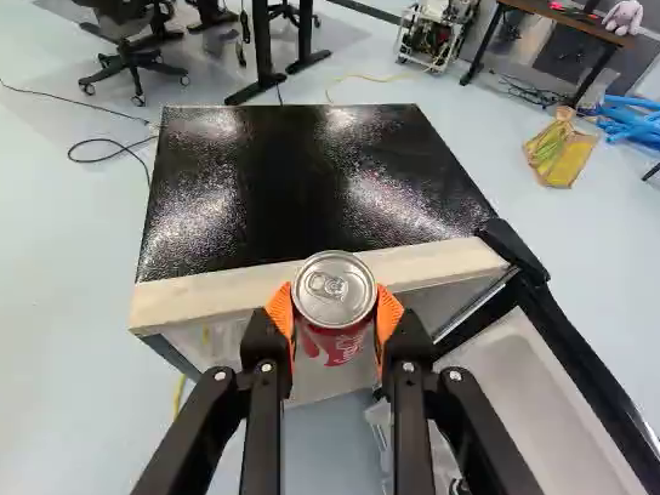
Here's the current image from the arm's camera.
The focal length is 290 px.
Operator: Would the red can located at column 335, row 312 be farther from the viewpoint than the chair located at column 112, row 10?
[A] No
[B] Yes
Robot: [A]
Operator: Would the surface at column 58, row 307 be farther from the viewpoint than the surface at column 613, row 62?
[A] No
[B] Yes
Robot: [A]
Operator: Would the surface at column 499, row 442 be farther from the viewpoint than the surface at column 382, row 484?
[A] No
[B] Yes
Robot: [A]
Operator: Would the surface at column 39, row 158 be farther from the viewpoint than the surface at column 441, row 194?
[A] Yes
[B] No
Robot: [A]
